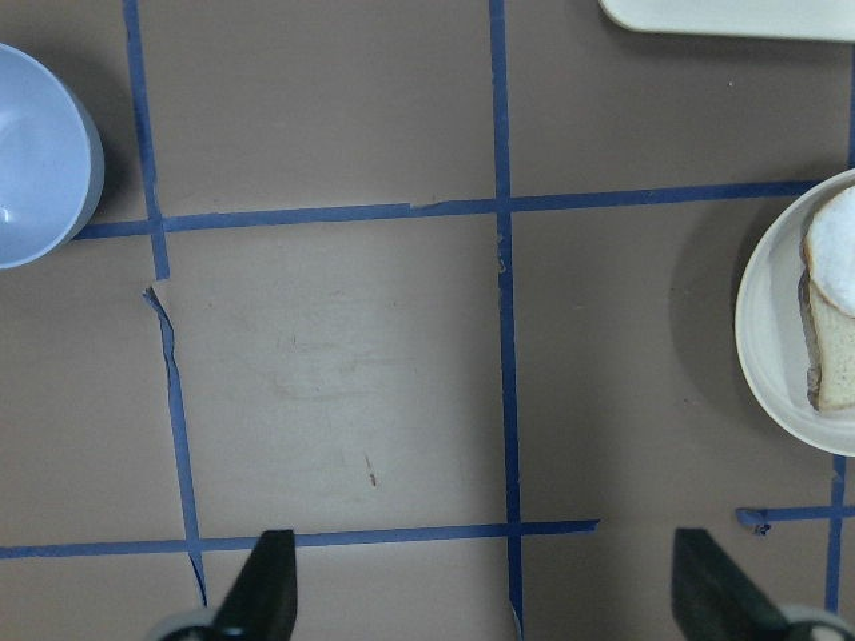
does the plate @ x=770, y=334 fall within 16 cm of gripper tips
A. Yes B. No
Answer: B. No
